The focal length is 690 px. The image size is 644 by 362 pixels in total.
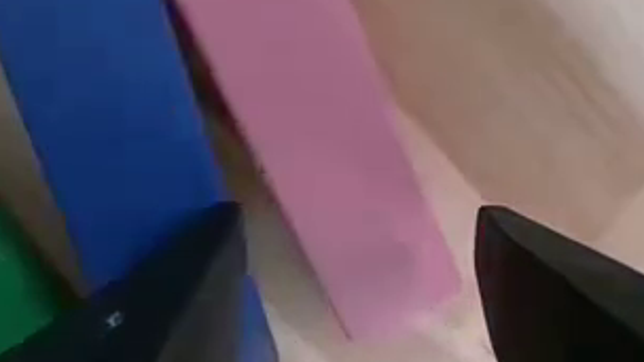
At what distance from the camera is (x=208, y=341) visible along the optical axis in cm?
8.5

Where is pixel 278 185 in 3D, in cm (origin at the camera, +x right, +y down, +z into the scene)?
(-0.7, 0.0, 11.1)

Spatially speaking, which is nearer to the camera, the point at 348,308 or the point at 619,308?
the point at 619,308

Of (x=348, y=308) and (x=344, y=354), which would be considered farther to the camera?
(x=344, y=354)

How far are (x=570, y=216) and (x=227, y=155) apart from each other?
7.5cm

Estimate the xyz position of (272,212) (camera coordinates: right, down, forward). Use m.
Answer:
(-0.010, 0.006, 0.132)

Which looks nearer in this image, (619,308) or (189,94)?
(619,308)

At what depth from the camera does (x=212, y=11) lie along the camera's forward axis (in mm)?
101

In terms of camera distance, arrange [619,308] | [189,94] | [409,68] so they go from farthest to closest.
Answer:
[409,68]
[189,94]
[619,308]

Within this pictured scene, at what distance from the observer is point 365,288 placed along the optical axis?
120 mm

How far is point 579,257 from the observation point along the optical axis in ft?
0.288

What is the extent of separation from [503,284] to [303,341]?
0.056 m

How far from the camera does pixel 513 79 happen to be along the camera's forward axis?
0.447 ft

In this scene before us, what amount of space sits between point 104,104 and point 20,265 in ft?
0.100

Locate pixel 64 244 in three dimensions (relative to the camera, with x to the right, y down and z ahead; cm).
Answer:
(-4.6, 1.1, 12.4)

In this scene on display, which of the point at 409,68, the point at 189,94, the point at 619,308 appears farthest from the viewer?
the point at 409,68

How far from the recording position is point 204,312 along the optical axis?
0.081 meters

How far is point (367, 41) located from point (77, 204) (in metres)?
0.059

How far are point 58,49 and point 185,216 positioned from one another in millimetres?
31

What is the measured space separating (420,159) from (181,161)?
0.052 meters

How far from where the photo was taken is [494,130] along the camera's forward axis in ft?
0.454

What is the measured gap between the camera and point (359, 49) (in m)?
0.107

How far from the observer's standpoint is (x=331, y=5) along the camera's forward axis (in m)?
0.104
